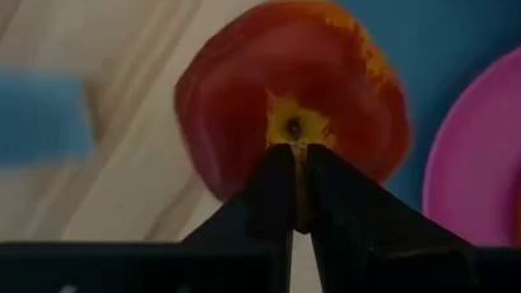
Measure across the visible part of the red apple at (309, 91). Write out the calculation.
Actual size ≈ 6.4 cm
Edges: (176, 107), (398, 82)
Apparent size = sqrt((398 - 176)^2 + (107 - 82)^2) = 223 px
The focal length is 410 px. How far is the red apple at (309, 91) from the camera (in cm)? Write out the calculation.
Depth = focal length * actual size / apparent size = 410 * 6.4 / 223 = 11.8 cm
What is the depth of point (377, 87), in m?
0.112
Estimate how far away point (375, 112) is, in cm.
11.2
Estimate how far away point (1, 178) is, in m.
0.301
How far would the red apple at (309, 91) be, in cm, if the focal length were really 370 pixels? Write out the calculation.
Depth = focal length * actual size / apparent size = 370 * 6.4 / 223 = 10.6 cm
